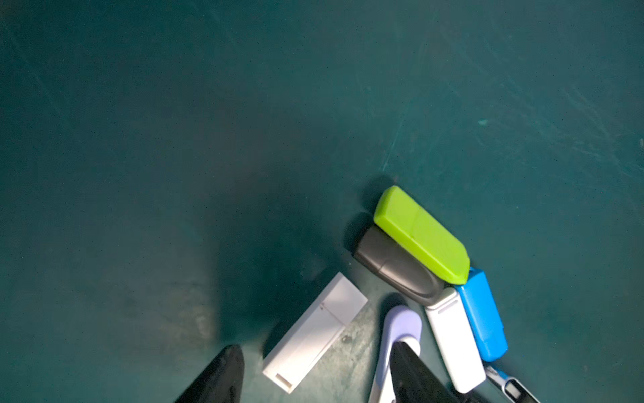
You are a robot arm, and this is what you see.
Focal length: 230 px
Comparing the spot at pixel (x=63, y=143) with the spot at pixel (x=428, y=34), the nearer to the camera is the spot at pixel (x=63, y=143).
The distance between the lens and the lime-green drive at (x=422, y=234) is 10cm.
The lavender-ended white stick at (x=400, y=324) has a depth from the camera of 11cm.
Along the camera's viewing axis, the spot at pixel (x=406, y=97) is 11cm out.
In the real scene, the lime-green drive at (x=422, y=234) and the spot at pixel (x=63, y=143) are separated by 15cm, point to point.
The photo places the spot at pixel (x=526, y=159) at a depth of 12cm.
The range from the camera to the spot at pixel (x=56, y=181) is 8cm.
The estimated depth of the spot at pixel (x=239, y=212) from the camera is 10cm.
